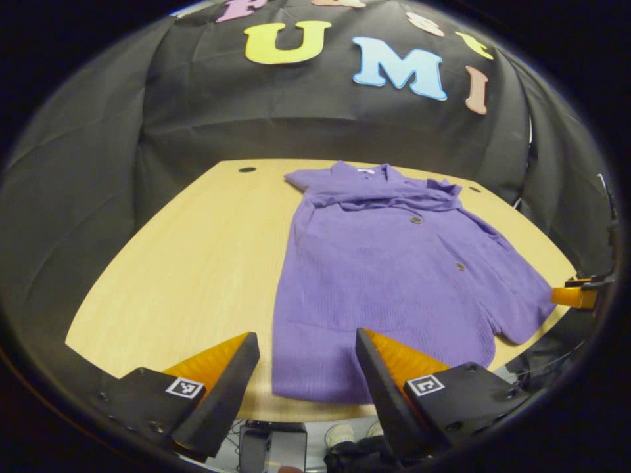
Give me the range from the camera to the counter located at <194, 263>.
26.5 cm
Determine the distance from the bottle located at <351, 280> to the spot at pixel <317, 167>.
Bottle not visible
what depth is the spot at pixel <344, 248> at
30.6 cm
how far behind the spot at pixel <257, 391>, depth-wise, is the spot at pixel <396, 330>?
5.9 cm
